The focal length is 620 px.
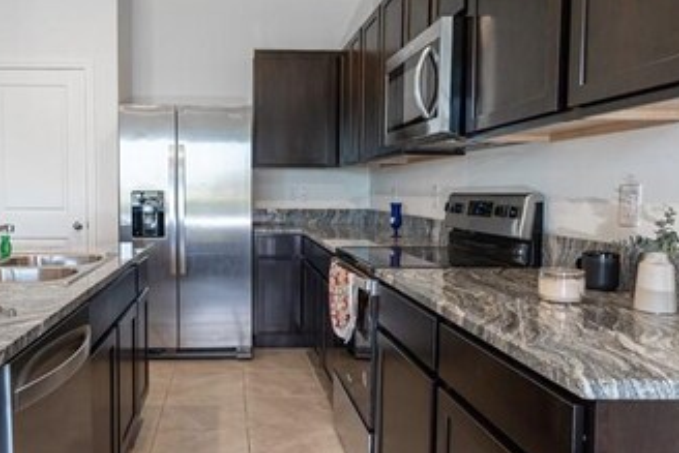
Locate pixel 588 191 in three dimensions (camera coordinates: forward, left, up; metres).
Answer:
(2.16, -0.79, 0.11)

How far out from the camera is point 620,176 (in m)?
2.01

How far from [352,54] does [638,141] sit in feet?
8.32

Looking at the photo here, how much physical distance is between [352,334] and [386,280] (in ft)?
1.82

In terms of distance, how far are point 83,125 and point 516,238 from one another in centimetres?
290

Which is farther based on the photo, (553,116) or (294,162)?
(294,162)

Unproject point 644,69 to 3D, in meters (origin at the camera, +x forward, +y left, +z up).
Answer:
(1.36, -0.60, 0.32)

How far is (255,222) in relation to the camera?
15.3 feet

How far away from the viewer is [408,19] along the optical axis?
2.90m

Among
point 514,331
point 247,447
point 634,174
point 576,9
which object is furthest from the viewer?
point 247,447

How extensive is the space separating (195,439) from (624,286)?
1907 mm

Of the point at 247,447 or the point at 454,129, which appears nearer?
the point at 454,129

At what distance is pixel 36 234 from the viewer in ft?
13.0

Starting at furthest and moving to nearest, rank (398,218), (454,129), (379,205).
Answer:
1. (379,205)
2. (398,218)
3. (454,129)

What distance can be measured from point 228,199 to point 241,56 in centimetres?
131

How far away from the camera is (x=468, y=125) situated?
7.38 ft

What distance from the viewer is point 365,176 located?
4986 millimetres

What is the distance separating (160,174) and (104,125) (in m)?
0.51

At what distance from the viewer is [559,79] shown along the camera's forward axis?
1.66 meters

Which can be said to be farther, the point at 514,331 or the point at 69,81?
the point at 69,81

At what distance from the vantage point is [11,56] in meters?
3.83

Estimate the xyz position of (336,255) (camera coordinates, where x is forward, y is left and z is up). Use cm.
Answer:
(303, 3, -14)

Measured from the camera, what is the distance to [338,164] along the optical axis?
4.59 meters
